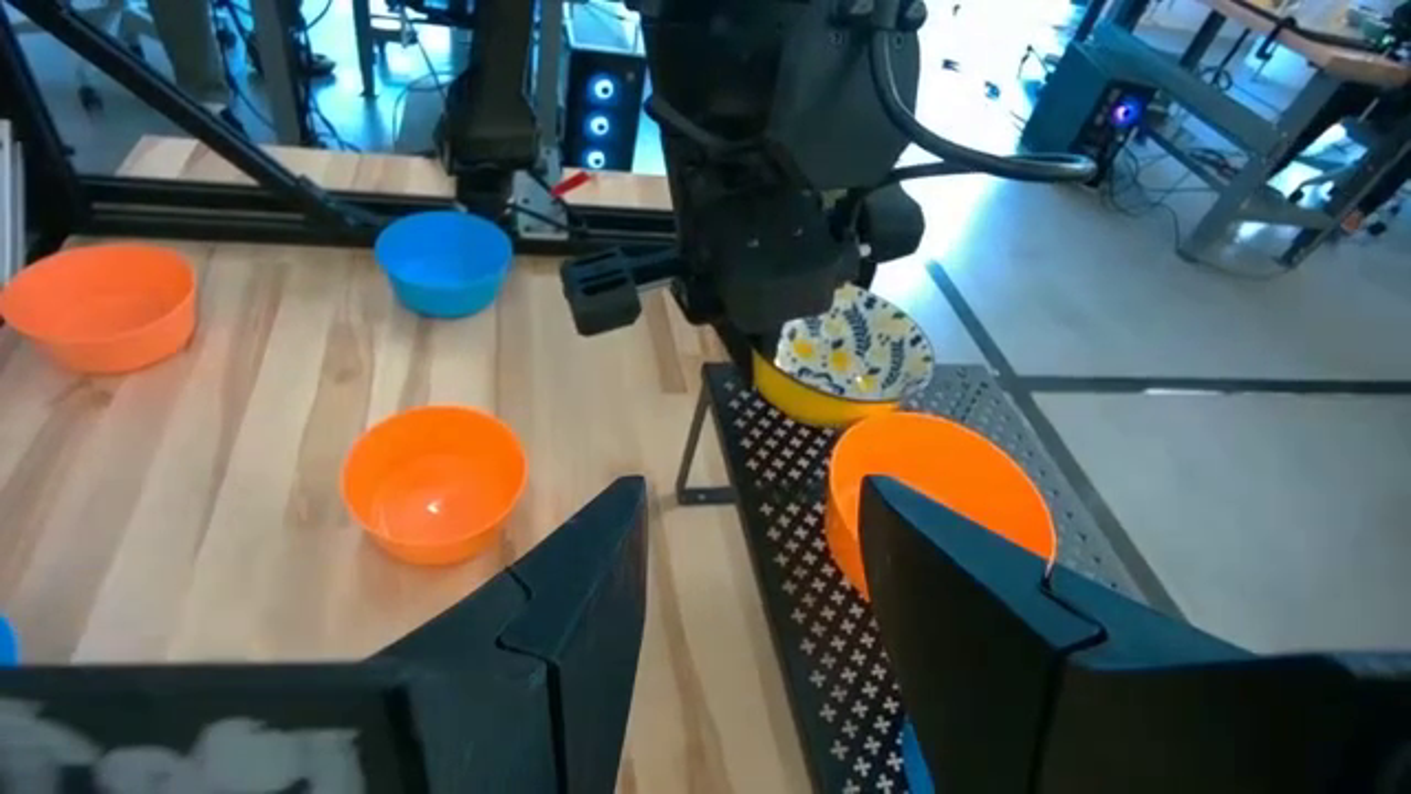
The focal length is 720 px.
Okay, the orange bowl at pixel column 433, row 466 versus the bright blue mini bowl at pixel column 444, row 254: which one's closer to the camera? That would be the orange bowl.
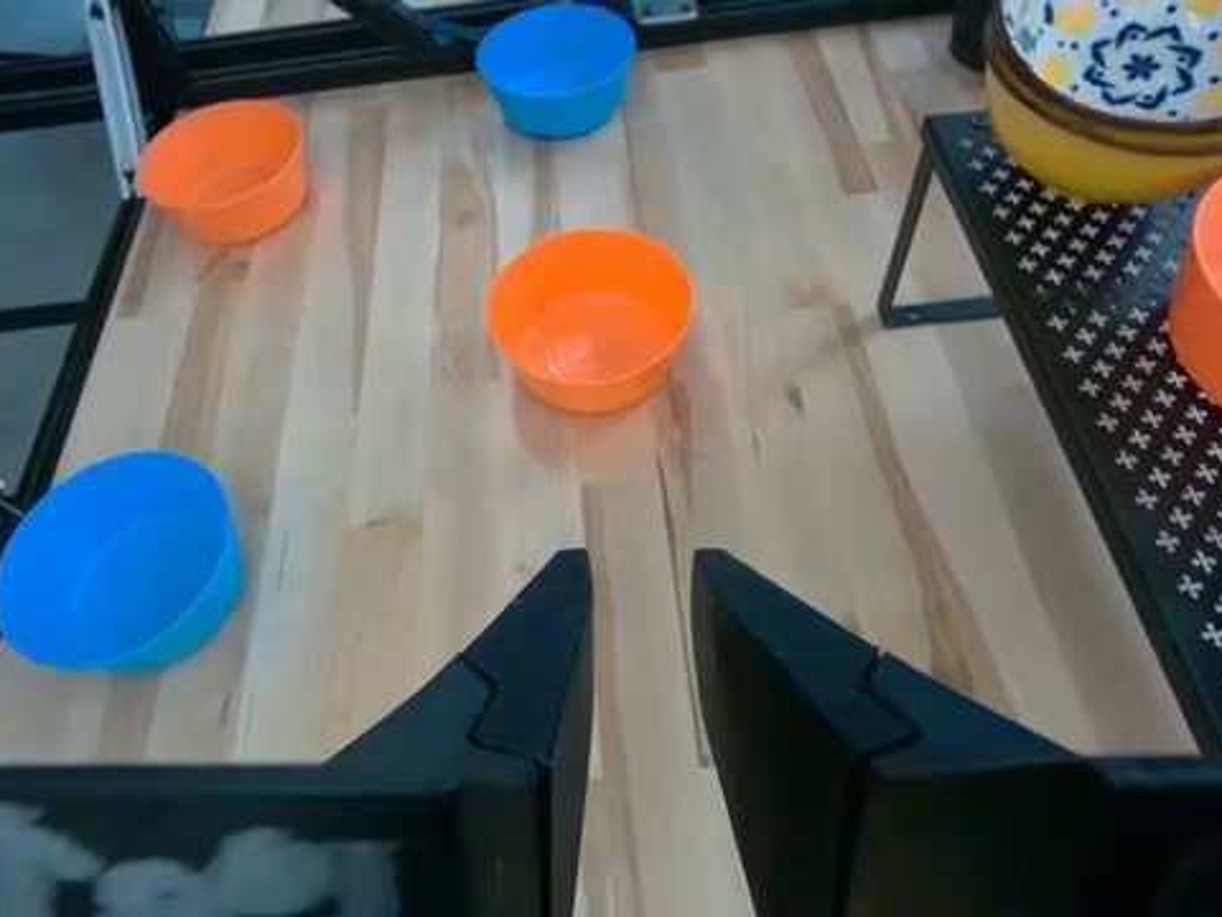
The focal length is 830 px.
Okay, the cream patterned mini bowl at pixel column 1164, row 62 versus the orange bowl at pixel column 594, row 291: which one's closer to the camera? That would be the cream patterned mini bowl.
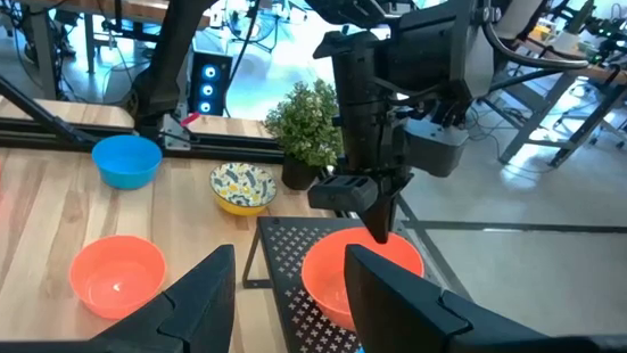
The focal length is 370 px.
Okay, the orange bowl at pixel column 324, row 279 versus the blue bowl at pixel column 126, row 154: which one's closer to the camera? That would be the orange bowl.
